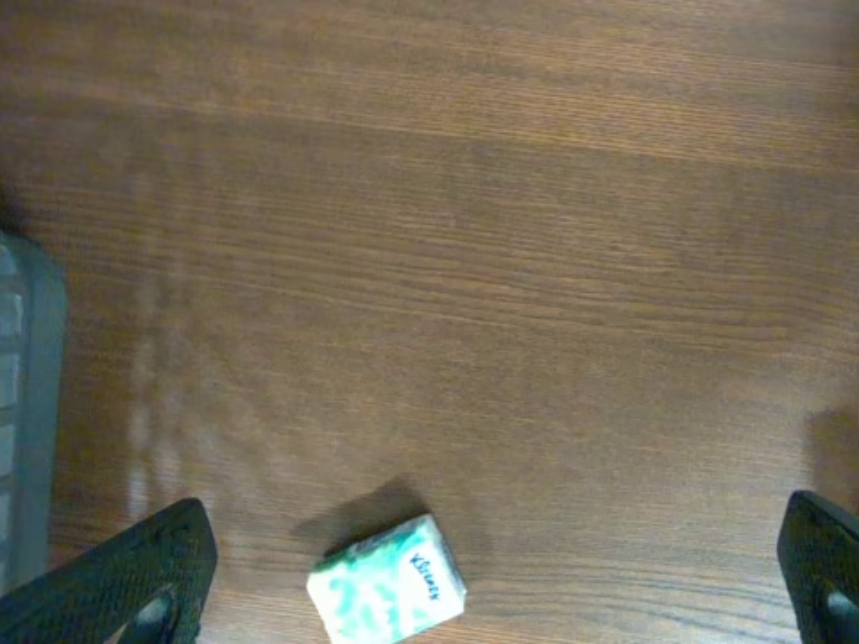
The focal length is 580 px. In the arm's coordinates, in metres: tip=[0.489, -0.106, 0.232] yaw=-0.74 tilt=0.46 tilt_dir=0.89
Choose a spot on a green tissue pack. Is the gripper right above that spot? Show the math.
Green tissue pack: pixel (385, 589)
Spot straight below the gripper: (511, 383)
Error right in the picture ≈ -0.067 m
Error up in the picture ≈ -0.110 m
Picture right, in the arm's axes = (cos(yaw), sin(yaw)) = (cos(-0.74), sin(-0.74)) = (0.738, -0.674)
Picture up, in the arm's axes = (-sin(yaw), cos(yaw)) = (0.674, 0.738)
Move = error right × picture right + error up × picture up = -0.067 × (0.738, -0.674) + (-0.110) × (0.674, 0.738) = (-0.124, -0.036) m
Target = tip + move = (0.489, -0.106) + (-0.124, -0.036) = (0.365, -0.142) m
Length of the move = √((-0.124)² + (-0.036)²) = 0.129 m
Lined up (within 0.02 m)? 0.129 ≥ 0.02, so no
